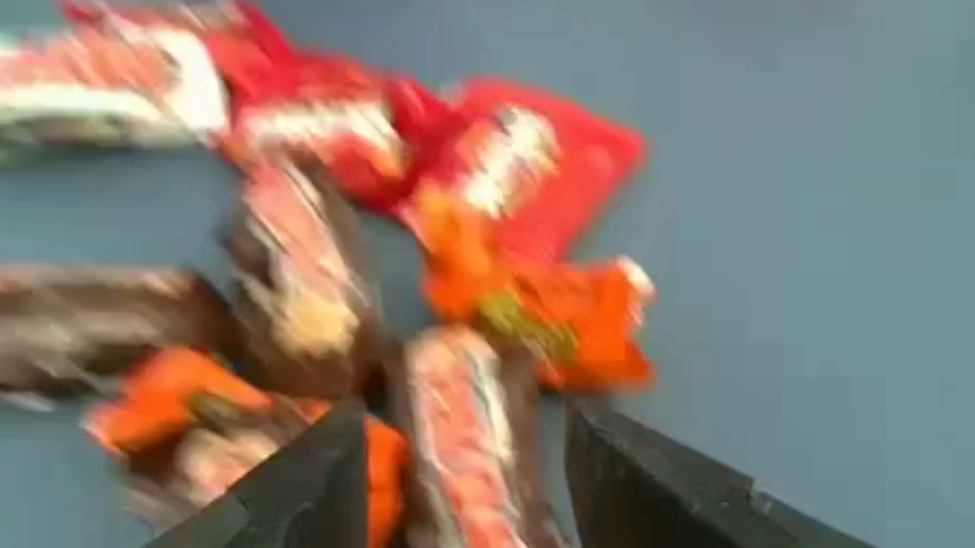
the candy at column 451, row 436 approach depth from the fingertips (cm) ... 3
